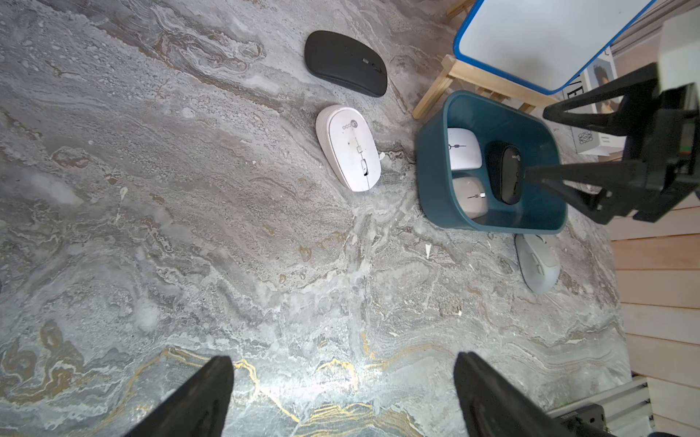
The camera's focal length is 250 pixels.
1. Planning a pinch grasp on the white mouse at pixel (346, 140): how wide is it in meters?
0.057 metres
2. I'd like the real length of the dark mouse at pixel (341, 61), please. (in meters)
0.106 metres
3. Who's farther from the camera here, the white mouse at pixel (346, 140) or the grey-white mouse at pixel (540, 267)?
the grey-white mouse
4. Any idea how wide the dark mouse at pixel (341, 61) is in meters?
0.060 metres
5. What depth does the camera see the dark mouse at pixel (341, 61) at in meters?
0.290 metres
